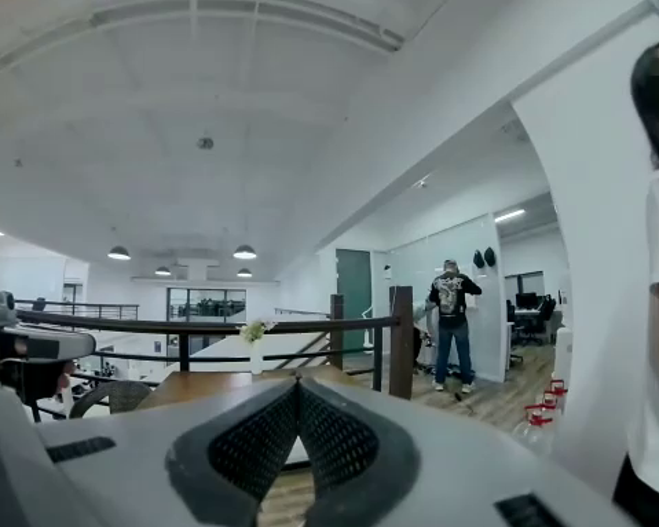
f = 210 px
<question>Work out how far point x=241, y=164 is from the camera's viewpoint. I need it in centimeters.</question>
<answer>approx. 326 centimeters</answer>
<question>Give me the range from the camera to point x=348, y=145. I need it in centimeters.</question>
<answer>approx. 246 centimeters</answer>
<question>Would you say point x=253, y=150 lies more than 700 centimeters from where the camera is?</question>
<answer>no</answer>
